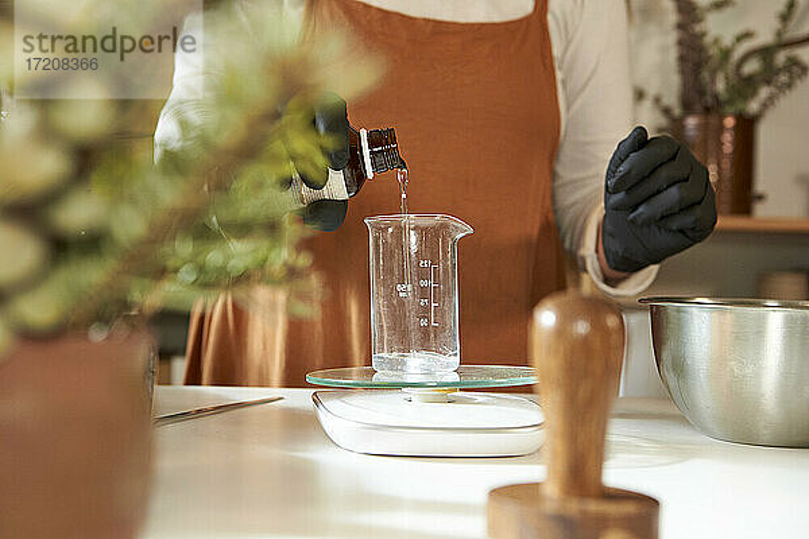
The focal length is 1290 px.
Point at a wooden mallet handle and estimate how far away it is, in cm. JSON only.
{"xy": [577, 387], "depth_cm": 62.8}
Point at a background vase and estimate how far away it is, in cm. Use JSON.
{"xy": [723, 156], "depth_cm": 178.0}
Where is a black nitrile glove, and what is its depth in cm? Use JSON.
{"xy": [654, 201], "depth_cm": 114.8}
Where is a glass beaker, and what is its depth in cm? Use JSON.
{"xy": [414, 293], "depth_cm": 100.7}
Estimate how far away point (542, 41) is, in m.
1.391
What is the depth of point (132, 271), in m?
0.583
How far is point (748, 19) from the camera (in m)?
1.928
